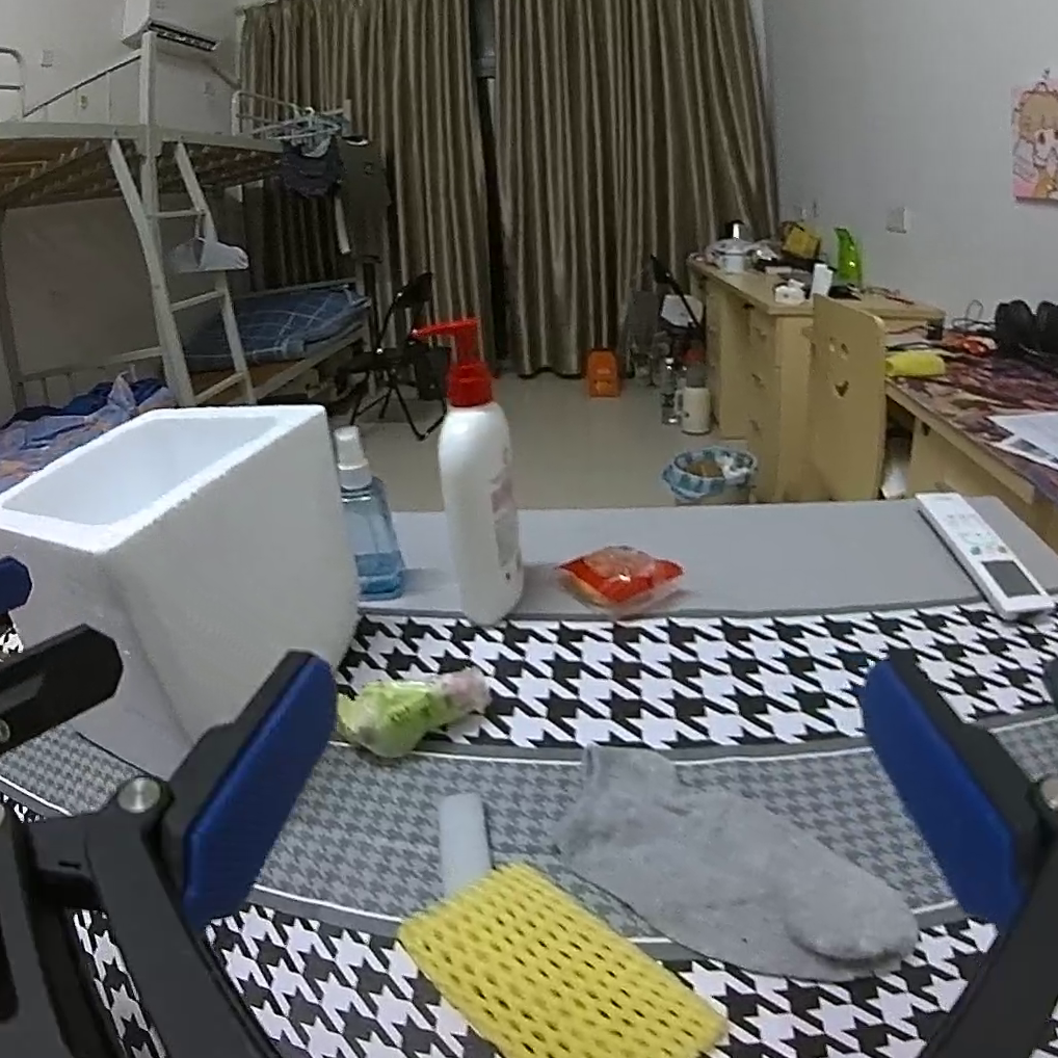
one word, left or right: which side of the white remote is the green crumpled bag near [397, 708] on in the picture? left
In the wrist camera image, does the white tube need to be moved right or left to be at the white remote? right
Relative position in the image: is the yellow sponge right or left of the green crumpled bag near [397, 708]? right
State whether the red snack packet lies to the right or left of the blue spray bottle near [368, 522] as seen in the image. right
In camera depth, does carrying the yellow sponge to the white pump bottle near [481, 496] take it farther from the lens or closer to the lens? farther
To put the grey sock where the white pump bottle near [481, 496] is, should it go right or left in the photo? left
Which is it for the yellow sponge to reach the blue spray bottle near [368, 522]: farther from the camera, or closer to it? farther
